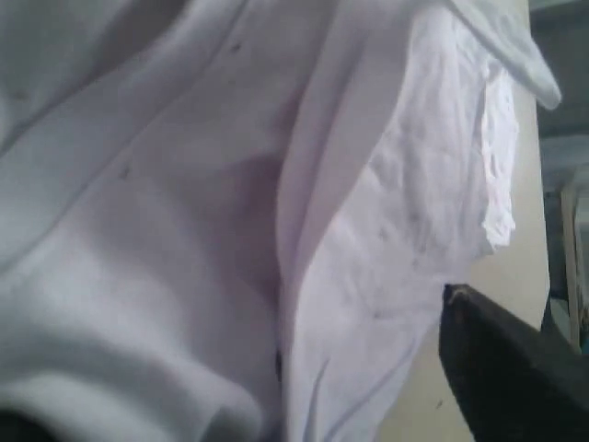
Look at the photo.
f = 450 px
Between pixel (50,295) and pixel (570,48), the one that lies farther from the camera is pixel (570,48).
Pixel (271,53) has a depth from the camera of 0.177 m.
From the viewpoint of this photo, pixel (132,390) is 0.099 m away.
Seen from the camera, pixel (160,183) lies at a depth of 0.130 m.
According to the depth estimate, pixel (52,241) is 0.104 m from the camera.
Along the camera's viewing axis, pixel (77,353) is 0.086 m out.
